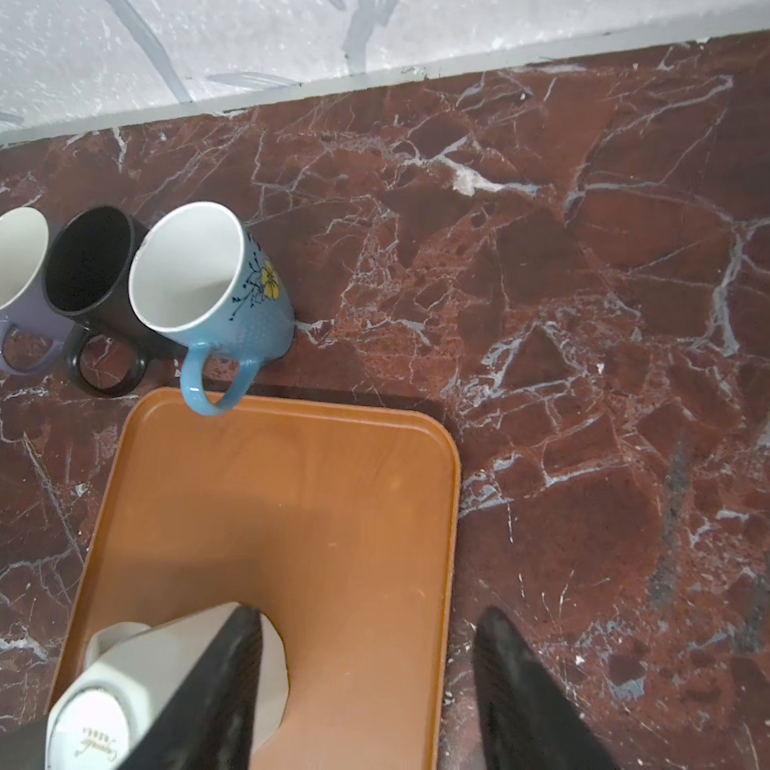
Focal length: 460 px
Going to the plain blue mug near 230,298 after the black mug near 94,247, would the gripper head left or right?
right
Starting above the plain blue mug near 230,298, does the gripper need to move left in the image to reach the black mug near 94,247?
yes
